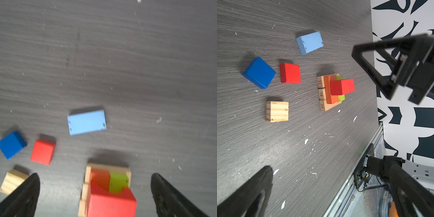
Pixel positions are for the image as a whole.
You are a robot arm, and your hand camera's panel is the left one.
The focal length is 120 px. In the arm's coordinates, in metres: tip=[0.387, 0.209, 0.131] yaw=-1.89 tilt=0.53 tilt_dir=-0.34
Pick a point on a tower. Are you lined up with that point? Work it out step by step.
Tower: at (110, 203)
Spot straight below the gripper: (95, 144)
Offset right in the picture ≈ 0.019 m
Offset up in the picture ≈ -0.059 m
Picture right, in the arm's axes = (cos(yaw), sin(yaw)) = (cos(-1.89), sin(-1.89)) = (-0.314, -0.949)
Picture up, in the arm's axes = (-sin(yaw), cos(yaw)) = (0.949, -0.314)
Move = offset right · picture right + offset up · picture up = 0.019 · (-0.314, -0.949) + (-0.059) · (0.949, -0.314) = (-0.062, 0.000) m
New position = tip + move = (0.387, 0.209) + (-0.062, 0.000) = (0.325, 0.209) m
Length of the move = √((-0.062)² + 0.000²) = 0.062 m
Lined up (within 0.02 m)? 0.062 ≥ 0.02, so no
